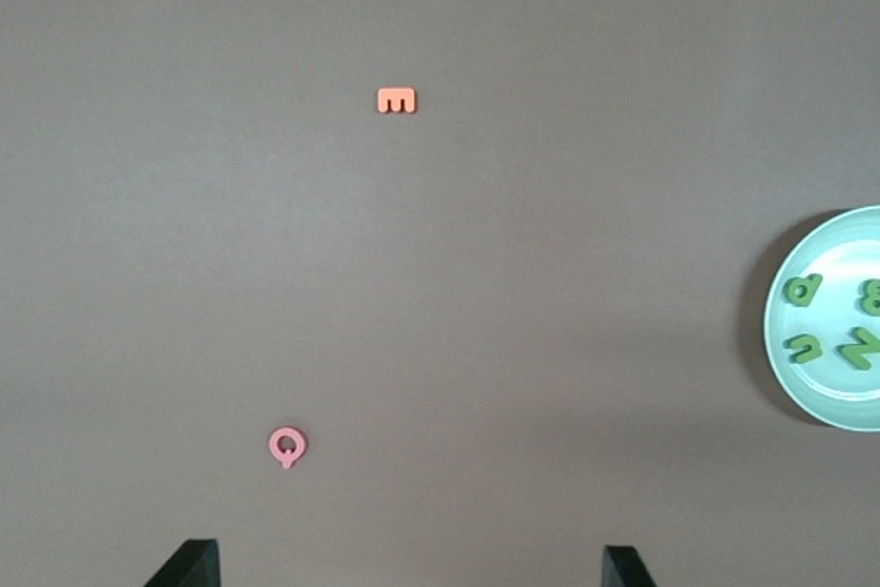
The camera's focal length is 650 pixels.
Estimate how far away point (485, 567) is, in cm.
62.0
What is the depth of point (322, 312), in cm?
59.4
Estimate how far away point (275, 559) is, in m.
0.623
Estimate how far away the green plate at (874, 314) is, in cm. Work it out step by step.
Physical size ≈ 19.7 cm
Edges: (874, 207), (874, 430)
Size in pixels = 430 − 207 = 223 px
Distance from the camera = focal length × physical size / size in pixels = 650 × 19.7 / 223 = 57.4 cm
